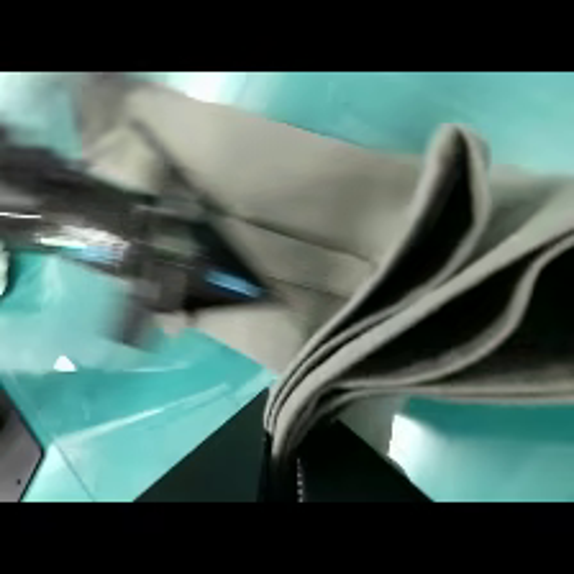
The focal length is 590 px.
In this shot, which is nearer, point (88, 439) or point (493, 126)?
point (493, 126)

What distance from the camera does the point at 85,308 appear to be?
634mm

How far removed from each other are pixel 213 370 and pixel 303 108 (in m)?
0.23

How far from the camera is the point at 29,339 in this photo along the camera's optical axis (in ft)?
2.29

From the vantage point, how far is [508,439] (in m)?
0.36

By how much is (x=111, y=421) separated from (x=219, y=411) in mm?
153

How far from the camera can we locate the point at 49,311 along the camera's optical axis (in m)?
0.68

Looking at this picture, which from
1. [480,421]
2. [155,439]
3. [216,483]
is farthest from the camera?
[155,439]

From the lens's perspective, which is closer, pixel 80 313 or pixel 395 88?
pixel 395 88

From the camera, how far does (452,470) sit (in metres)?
0.38

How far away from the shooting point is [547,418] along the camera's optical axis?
0.35 m

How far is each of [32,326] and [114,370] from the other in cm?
15.9

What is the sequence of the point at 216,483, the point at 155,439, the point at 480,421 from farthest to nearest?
the point at 155,439, the point at 480,421, the point at 216,483

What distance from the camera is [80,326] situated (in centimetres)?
63.9

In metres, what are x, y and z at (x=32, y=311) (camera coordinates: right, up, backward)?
(-0.258, 0.009, -0.697)

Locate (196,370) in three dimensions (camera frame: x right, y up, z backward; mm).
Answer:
(-47, -46, -521)

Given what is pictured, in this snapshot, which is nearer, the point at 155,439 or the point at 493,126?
the point at 493,126

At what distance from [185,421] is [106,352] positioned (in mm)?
136

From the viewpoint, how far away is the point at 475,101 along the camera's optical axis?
0.39 m

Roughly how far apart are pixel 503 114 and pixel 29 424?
22.98 inches

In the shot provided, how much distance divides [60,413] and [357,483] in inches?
23.52

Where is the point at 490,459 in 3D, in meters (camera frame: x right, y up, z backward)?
(0.150, -0.088, -0.366)

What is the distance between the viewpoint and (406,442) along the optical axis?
0.40 m
